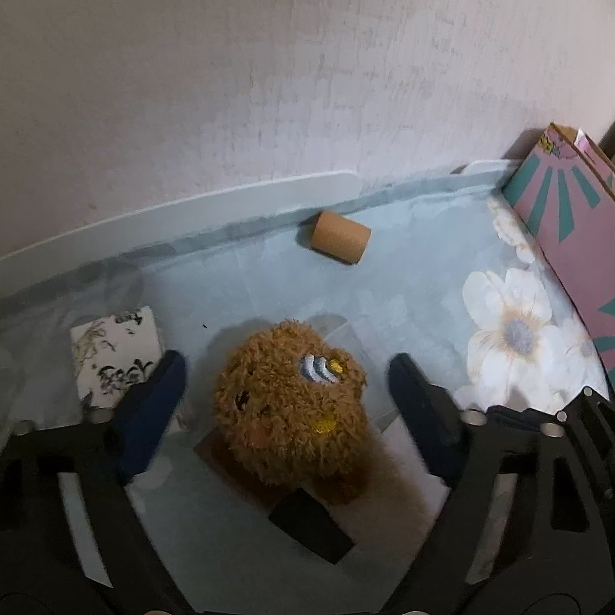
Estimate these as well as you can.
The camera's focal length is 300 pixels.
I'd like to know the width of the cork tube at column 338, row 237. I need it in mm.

29

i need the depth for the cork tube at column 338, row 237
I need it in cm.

16.2

